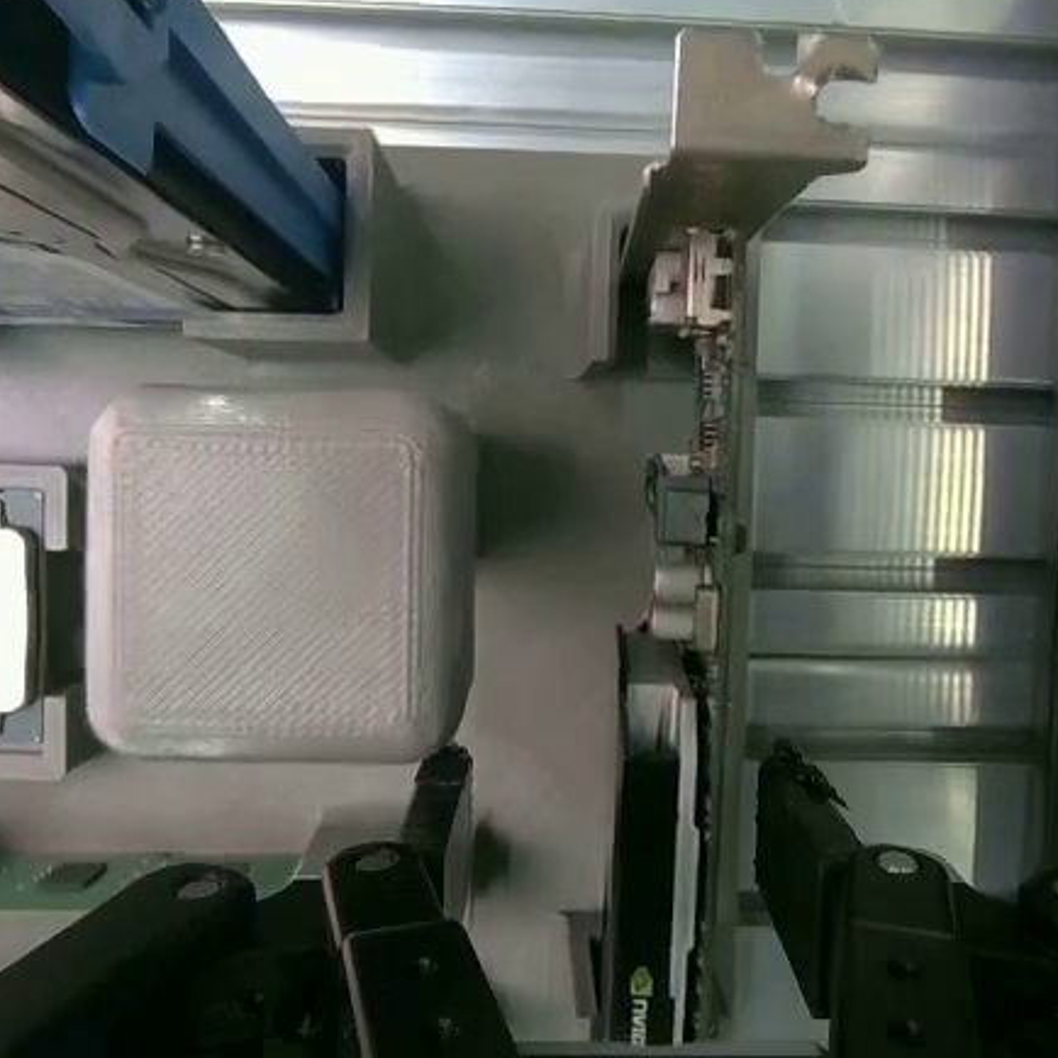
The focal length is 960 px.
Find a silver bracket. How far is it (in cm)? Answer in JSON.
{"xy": [752, 137], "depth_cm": 9.2}
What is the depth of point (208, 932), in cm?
8.9
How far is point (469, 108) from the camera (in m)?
0.21
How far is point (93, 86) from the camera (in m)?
0.08
